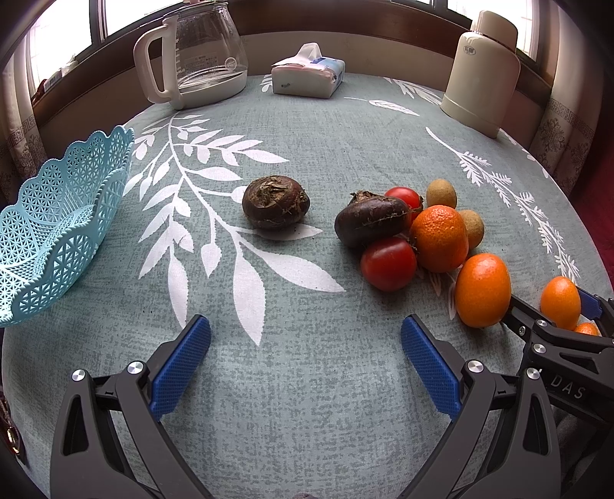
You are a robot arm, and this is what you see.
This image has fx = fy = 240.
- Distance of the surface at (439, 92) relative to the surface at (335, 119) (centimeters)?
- 39.0 cm
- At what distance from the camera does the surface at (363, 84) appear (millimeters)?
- 356 mm
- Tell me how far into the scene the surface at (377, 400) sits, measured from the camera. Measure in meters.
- 0.087 m
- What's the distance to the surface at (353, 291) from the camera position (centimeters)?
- 12.4 cm
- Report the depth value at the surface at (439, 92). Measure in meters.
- 0.392 m
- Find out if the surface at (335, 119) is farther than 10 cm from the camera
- Yes
